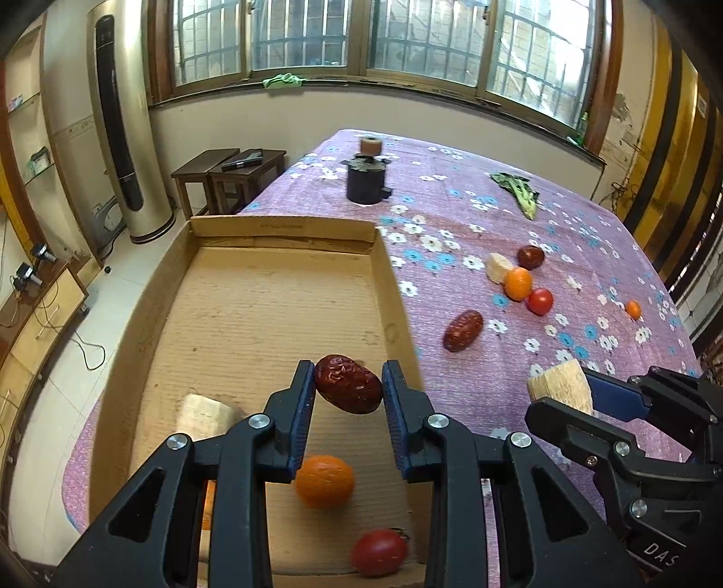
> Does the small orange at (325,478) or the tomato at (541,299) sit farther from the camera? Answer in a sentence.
For the small orange at (325,478) versus the tomato at (541,299), the deeper object is the tomato.
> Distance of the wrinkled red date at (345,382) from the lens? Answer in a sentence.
The estimated depth of the wrinkled red date at (345,382) from the camera is 11 centimetres.
